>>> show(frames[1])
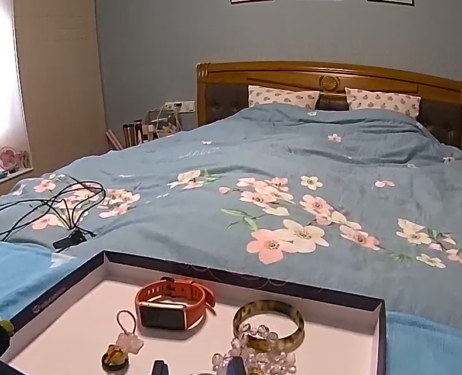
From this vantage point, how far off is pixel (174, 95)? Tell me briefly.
Roughly 264 centimeters.
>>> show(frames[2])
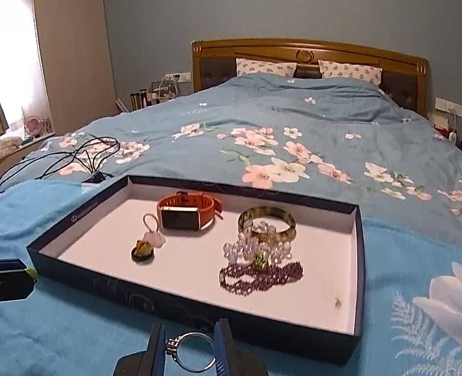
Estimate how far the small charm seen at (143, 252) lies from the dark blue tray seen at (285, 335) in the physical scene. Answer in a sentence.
It comes to 16 centimeters.
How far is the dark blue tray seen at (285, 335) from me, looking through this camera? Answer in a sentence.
It's roughly 17 centimeters from the lens.
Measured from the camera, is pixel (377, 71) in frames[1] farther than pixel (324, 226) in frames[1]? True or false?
true
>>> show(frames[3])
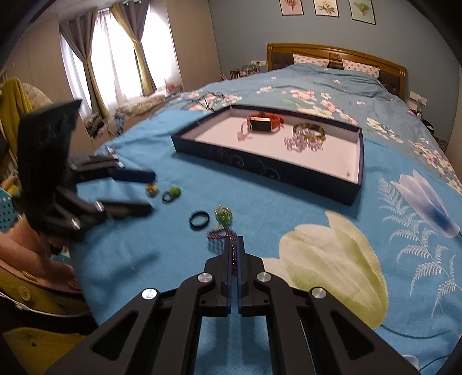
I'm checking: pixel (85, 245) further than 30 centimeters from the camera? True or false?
false
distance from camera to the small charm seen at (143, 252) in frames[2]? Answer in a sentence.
The small charm seen at (143, 252) in frames[2] sits about 27 centimeters away.
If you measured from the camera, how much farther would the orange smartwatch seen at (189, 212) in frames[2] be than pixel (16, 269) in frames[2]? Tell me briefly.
17 centimeters more distance.
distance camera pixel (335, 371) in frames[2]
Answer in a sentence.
I'd say 16 centimeters.
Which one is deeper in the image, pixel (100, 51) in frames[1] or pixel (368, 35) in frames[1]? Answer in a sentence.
I think pixel (100, 51) in frames[1].
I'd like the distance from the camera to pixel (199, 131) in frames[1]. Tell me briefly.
Somewhere near 178 centimeters.
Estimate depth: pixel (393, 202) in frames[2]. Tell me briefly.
57 centimeters from the camera.
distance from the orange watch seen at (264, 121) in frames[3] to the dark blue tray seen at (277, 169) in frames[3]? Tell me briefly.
Around 14 centimeters, point to point.
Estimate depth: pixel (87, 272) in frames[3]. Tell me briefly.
15 centimeters from the camera.
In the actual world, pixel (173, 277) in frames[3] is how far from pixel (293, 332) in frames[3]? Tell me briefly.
Around 12 centimeters, point to point.
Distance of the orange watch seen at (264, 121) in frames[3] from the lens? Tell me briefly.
Maybe 29 centimeters.
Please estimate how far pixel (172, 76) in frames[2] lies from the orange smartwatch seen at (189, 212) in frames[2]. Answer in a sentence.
My estimate is 250 centimeters.
